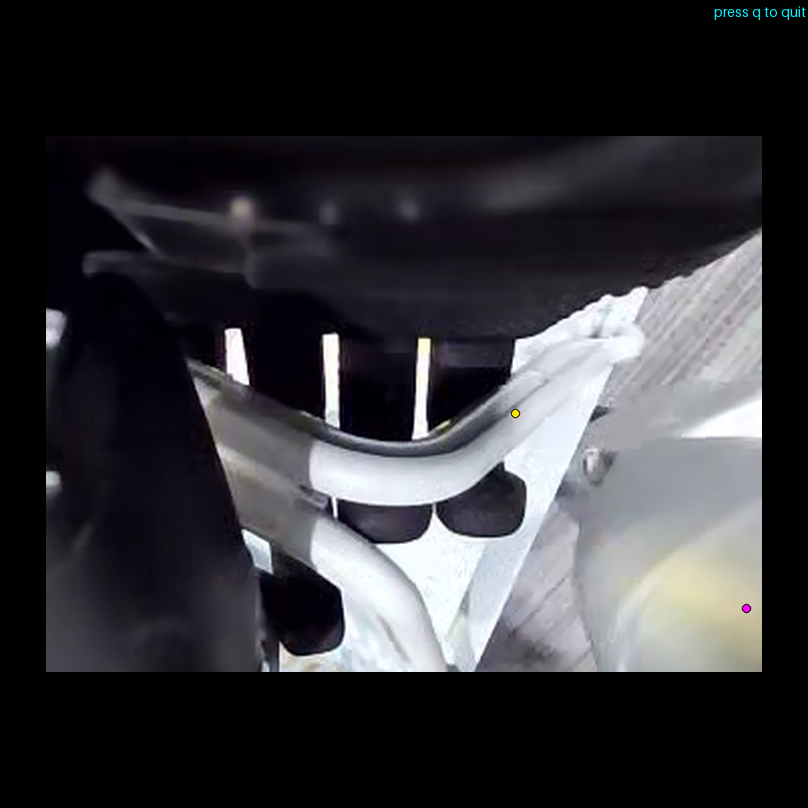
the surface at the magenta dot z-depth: 12.2 centimetres
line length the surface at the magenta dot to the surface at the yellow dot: 6.8 centimetres
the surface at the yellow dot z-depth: 10.0 centimetres
